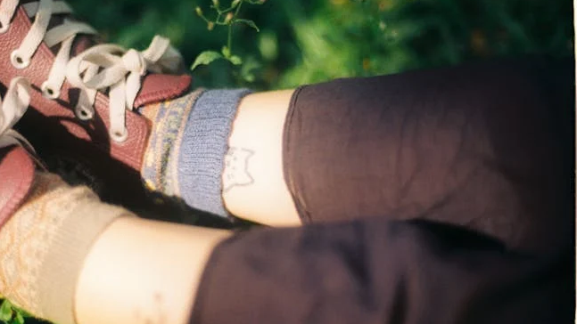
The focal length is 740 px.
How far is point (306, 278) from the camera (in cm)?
41.7
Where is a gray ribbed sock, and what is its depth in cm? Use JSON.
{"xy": [191, 147], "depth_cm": 56.3}
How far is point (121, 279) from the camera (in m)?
0.452
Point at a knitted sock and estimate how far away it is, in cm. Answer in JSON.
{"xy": [47, 247], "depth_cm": 47.5}
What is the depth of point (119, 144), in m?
0.577
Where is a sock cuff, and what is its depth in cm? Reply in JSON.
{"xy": [71, 258], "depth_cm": 46.7}
